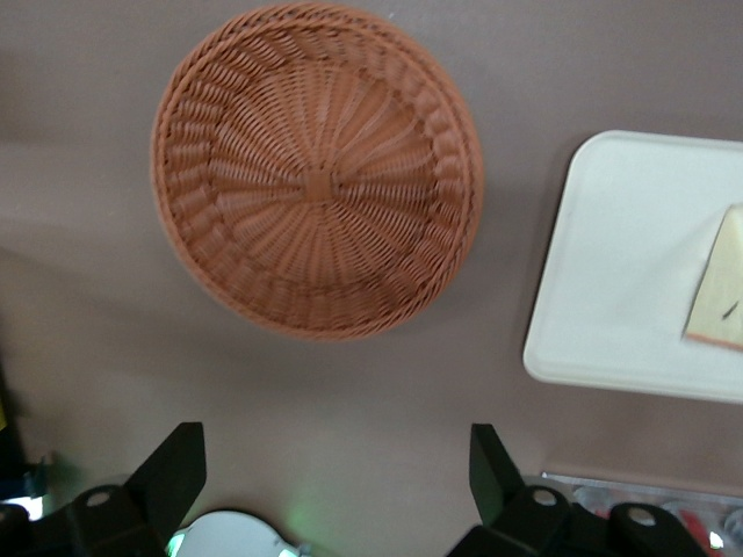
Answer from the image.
Operator: Needed: the hand-frame displacement taking the fingertips to the basket at 317,173.
Robot: left by 4.0 centimetres, up by 11.2 centimetres, forward by 28.7 centimetres
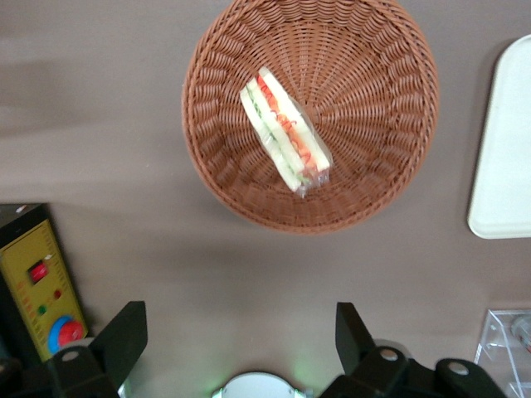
Operator: Needed: the hand-frame displacement taking the fingertips to the sandwich.
Robot: right by 3.1 centimetres, up by 9.4 centimetres, forward by 18.7 centimetres
